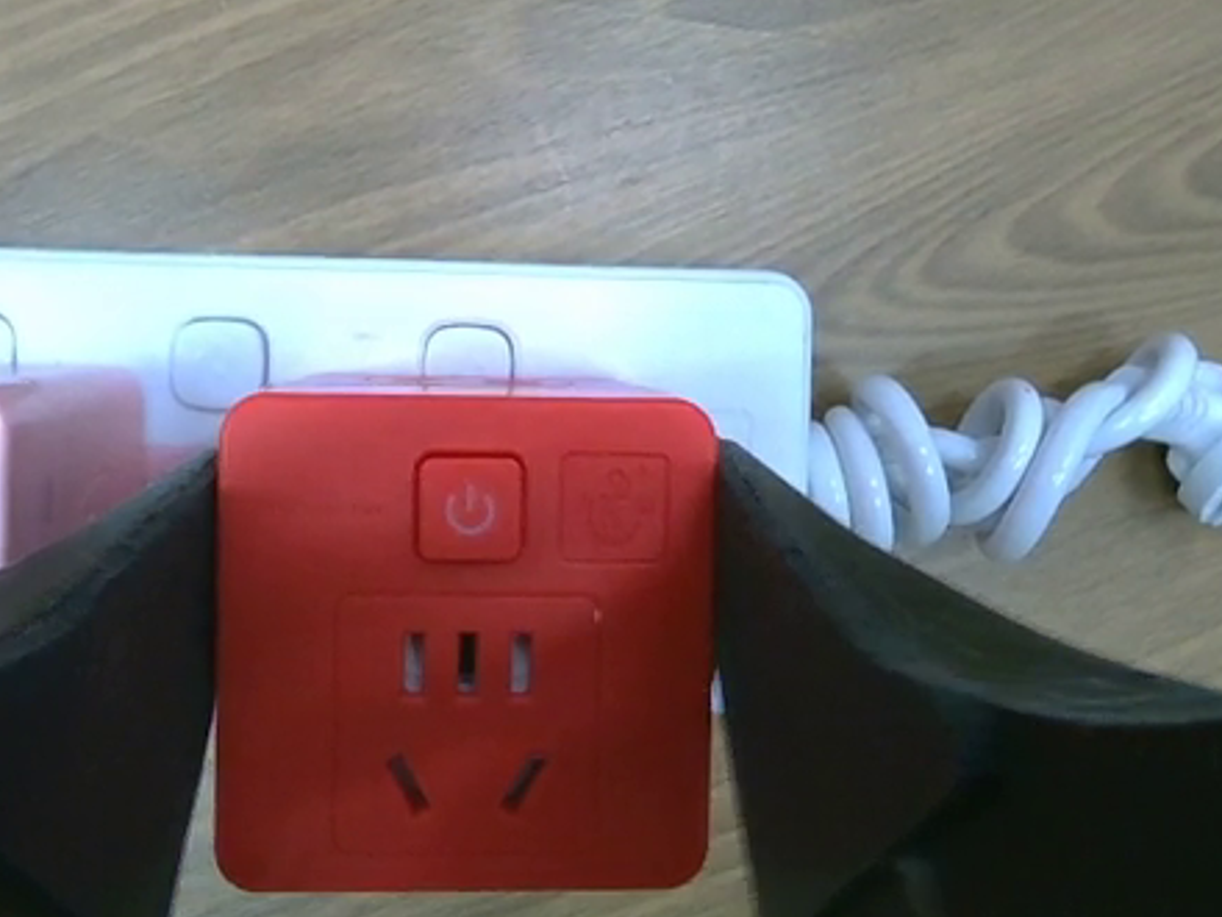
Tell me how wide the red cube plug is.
Close to 5.7 cm.

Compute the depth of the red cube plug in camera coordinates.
Estimated at 12.8 cm.

